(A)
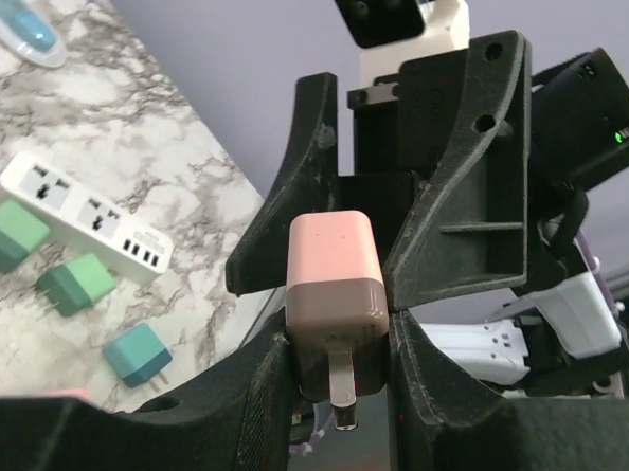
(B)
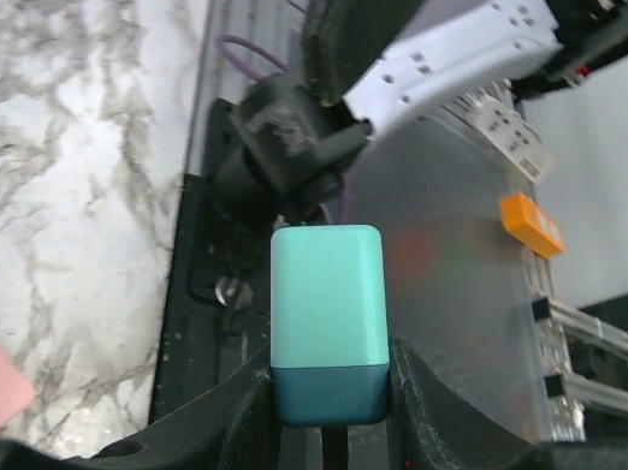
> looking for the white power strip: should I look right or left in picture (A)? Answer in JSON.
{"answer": "left"}
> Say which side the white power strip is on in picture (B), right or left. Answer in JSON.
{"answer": "right"}
